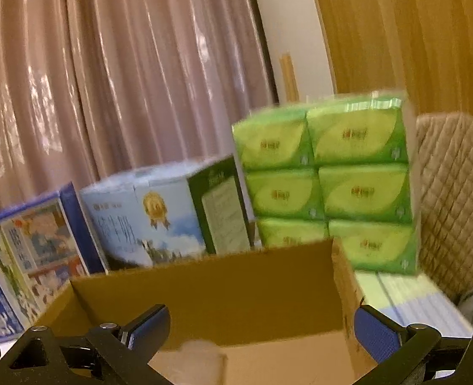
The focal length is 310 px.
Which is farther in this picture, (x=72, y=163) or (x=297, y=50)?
(x=72, y=163)

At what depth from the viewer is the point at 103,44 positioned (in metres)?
1.24

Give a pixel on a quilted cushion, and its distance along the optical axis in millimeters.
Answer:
[469,202], 534 millimeters

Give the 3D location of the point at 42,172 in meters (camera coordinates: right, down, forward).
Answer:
(-1.003, -0.137, 1.418)

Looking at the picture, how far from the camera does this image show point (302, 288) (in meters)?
0.32

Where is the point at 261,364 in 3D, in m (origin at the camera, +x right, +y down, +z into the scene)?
(0.025, 0.192, 0.318)

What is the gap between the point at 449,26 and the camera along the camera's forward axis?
0.50 metres

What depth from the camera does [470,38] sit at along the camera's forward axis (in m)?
0.51

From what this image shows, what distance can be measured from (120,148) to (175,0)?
0.72 m

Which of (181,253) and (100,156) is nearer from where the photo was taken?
(181,253)

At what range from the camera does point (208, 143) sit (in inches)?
54.31

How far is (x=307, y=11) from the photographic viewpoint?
57.9 centimetres

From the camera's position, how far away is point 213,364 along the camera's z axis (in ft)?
1.03

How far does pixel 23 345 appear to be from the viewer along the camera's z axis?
66mm

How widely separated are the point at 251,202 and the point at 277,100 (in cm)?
90.1

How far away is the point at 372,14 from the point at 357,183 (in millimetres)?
375

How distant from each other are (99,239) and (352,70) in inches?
22.40

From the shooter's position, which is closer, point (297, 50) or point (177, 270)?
point (177, 270)
